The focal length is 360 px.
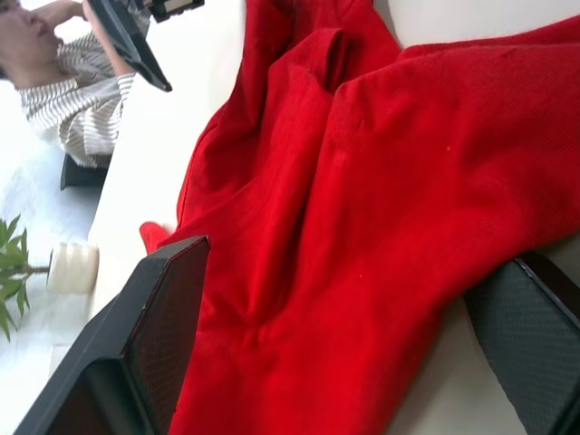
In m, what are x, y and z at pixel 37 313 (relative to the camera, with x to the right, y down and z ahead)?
(-0.517, 0.198, 0.723)

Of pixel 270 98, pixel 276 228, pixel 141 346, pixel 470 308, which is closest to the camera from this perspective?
pixel 141 346

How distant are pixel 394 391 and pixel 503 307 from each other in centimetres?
3.6

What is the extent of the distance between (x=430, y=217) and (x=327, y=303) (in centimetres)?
4.1

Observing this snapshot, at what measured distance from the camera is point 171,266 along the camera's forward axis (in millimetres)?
74

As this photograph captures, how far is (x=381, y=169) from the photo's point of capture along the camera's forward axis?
0.100 m

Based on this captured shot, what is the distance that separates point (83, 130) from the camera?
2.967 ft

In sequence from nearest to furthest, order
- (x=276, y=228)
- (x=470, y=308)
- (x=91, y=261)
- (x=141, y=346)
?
1. (x=141, y=346)
2. (x=470, y=308)
3. (x=276, y=228)
4. (x=91, y=261)

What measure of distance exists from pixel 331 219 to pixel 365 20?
0.091 meters

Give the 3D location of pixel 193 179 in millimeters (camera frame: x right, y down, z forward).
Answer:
(-55, -21, 203)

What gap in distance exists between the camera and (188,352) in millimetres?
82

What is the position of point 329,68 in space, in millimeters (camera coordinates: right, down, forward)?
(15, -56, 134)

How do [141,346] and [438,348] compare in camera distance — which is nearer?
[141,346]

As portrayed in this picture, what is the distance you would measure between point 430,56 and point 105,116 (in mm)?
991

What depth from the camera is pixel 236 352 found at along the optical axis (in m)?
0.126

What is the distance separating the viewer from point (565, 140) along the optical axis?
70 mm

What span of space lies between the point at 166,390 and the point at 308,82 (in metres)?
0.116

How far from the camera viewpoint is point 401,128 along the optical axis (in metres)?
0.096

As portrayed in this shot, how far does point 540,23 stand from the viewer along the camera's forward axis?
96mm

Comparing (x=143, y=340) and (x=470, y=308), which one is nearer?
(x=143, y=340)

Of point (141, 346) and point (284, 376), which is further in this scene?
point (284, 376)

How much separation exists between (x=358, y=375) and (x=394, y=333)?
0.57 inches

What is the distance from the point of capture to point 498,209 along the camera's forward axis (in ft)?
0.245
